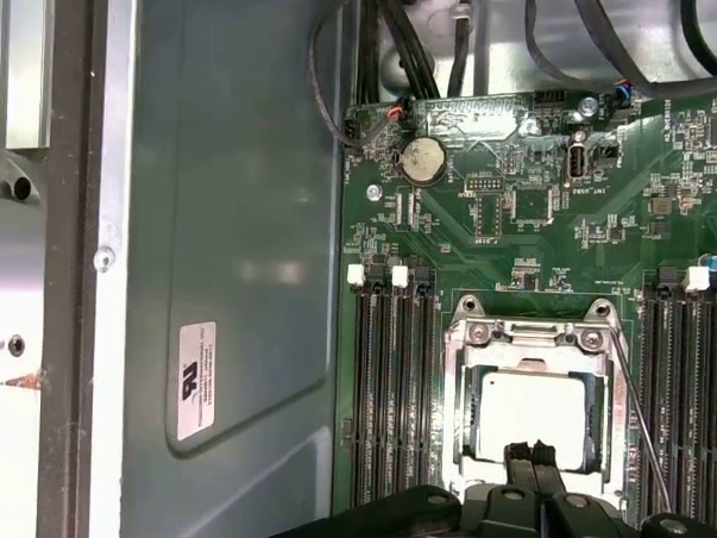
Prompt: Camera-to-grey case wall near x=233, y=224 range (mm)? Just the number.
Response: 145

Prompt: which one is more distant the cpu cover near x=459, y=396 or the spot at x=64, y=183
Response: cpu cover near x=459, y=396

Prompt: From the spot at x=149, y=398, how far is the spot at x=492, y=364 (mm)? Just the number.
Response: 138

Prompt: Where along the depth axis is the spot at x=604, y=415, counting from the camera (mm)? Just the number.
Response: 188

